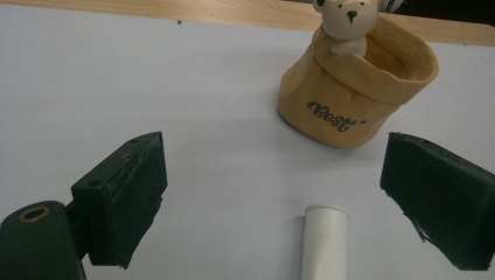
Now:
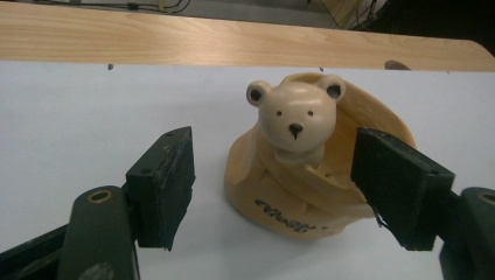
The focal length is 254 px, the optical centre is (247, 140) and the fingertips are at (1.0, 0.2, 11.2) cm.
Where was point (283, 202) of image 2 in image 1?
[332, 98]
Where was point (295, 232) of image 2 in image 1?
[338, 132]
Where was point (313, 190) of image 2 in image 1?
[359, 74]
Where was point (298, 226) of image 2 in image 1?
[341, 124]
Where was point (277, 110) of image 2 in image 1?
[339, 4]
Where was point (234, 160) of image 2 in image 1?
[287, 81]
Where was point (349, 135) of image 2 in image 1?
[378, 62]
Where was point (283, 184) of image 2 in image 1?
[335, 77]
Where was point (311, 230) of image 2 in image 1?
[351, 126]
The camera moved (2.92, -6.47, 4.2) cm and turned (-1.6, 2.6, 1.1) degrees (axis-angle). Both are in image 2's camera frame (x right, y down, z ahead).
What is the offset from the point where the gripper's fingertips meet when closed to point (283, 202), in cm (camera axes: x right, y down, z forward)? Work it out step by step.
In image 1: (332, 98)
Lens distortion: small
With the camera's turn undone = (332, 98) rotated by (1.6, -2.6, -1.1) degrees = (319, 90)
Parallax in y = 90 - 202 = -112 px
Pixels from centre = 90 - 140 = -50 px
Depth = (focal length × move down - pixels from centre × move ahead) / parallax = (254 × (-6.47) - (-50) × 4.2) / (-112) = (-1643.38 - (-210)) / (-112) = -1433.38 / (-112) = 12.8 cm
Right of the camera = (x - centre x) × depth / focal length = (283 - 247) × 12.8 / 254 = 1.8 cm
Down from the camera = (y - centre y) × depth / focal length = (202 - 140) × 12.8 / 254 = 3.1 cm
Offset = (right, down, depth) - fingertips = (1.8, 3.1, 12.8) - (1.0, 0.2, 11.2) = (0.8, 2.9, 1.6) cm
Is that point where the fingertips would close? no
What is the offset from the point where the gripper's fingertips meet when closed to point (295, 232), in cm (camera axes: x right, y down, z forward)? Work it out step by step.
In image 1: (338, 132)
Lens distortion: small
With the camera's turn undone = (338, 132) rotated by (1.6, -2.6, -1.1) degrees = (325, 123)
Parallax in y = 123 - 232 = -109 px
Pixels from centre = 123 - 140 = -17 px
Depth = (focal length × move down - pixels from centre × move ahead) / parallax = (254 × (-6.47) - (-17) × 4.2) / (-109) = (-1643.38 - (-71.4)) / (-109) = -1571.98 / (-109) = 14.4 cm
Right of the camera = (x - centre x) × depth / focal length = (295 - 247) × 14.4 / 254 = 2.7 cm
Down from the camera = (y - centre y) × depth / focal length = (232 - 140) × 14.4 / 254 = 5.2 cm
Offset = (right, down, depth) - fingertips = (2.7, 5.2, 14.4) - (1.0, 0.2, 11.2) = (1.7, 5.0, 3.2) cm
Is that point where the fingertips would close? no
